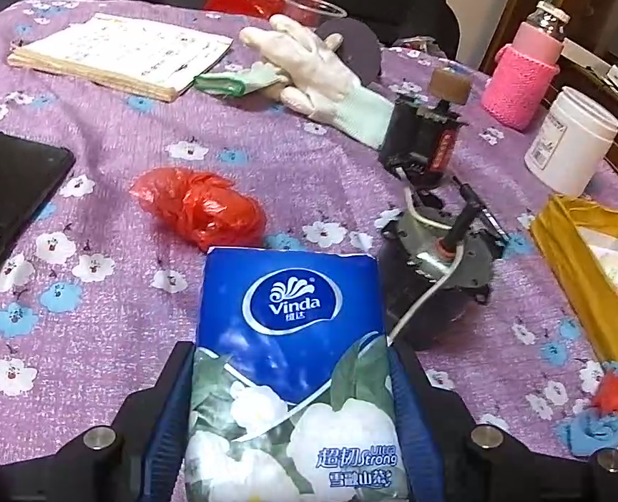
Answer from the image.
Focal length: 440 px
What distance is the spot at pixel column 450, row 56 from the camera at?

~148 cm

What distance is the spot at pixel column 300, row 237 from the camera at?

~26 cm

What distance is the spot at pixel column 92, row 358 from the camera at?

~17 cm

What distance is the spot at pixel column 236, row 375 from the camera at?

~10 cm

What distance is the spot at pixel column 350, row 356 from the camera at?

~11 cm

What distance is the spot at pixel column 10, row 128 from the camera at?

~25 cm

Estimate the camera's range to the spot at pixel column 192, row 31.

~46 cm

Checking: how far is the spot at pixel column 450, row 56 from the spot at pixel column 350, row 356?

~165 cm

